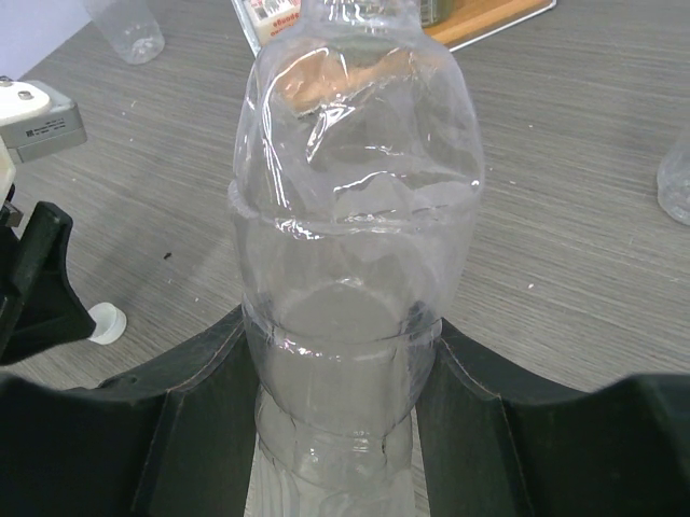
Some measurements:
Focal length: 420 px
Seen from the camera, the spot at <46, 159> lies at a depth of 0.480m.
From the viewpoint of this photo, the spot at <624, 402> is 0.039m away.
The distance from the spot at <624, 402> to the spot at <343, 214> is 0.072m.
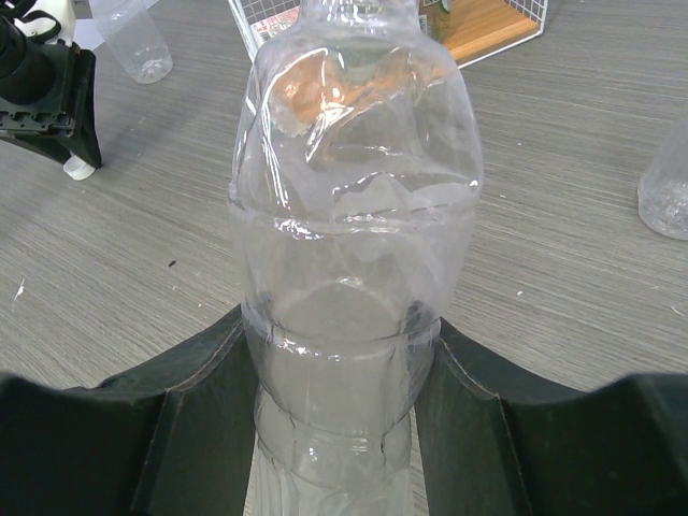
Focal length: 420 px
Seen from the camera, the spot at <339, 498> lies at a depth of 0.129m.
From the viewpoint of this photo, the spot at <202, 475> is 0.082m away.
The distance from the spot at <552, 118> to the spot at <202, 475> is 0.406m.
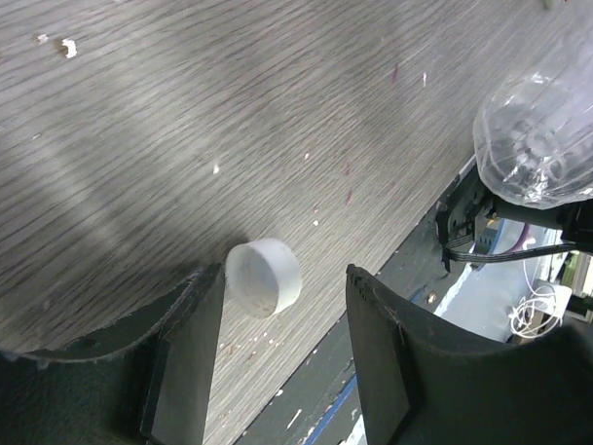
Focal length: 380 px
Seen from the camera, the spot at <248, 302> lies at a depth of 0.156m.
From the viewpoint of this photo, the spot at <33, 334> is 0.110m away.
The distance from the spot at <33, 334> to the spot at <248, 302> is 0.074m.
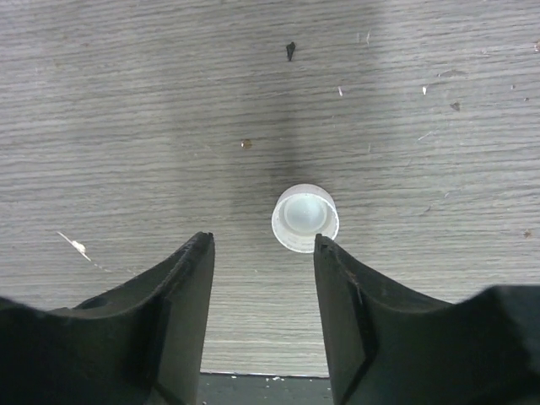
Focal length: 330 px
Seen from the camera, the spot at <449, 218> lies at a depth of 0.159m.
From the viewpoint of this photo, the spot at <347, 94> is 0.142m away.
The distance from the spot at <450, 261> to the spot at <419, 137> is 0.068m.
